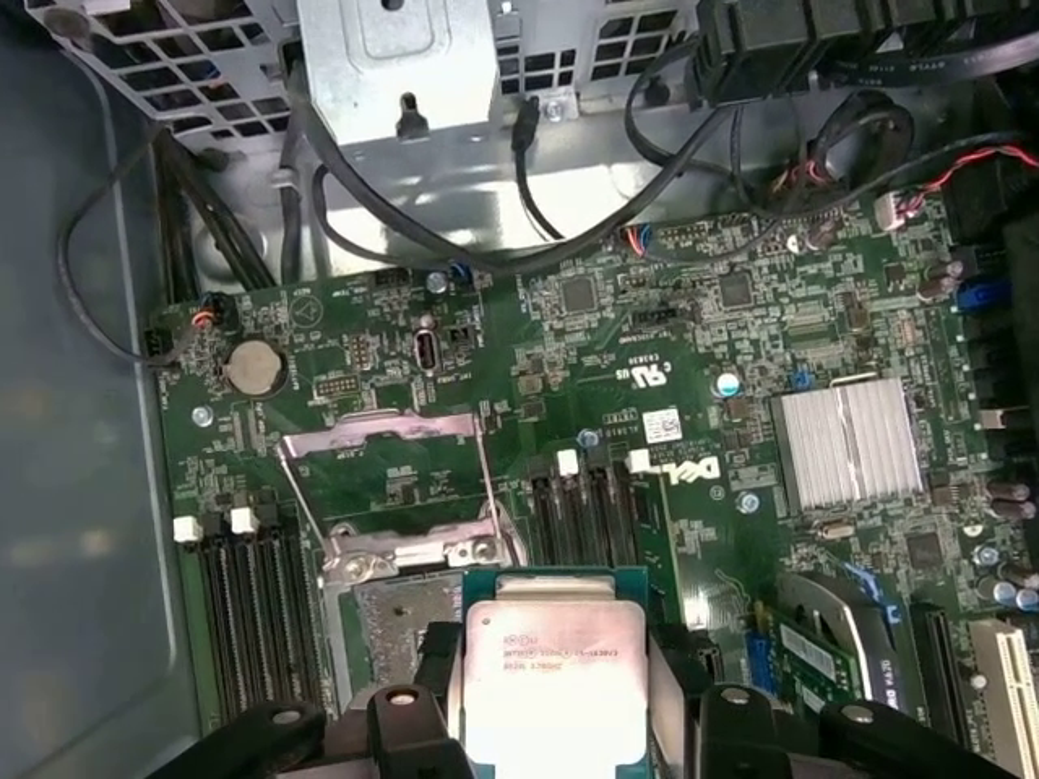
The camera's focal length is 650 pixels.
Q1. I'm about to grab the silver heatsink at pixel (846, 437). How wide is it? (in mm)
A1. 46 millimetres

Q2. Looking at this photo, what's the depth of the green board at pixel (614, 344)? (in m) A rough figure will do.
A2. Roughly 0.24 metres from the viewpoint.

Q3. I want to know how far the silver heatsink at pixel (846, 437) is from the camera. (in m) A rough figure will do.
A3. It's roughly 0.23 metres from the lens.

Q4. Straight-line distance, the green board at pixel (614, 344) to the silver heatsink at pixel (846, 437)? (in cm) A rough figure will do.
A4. Just about 9 centimetres.

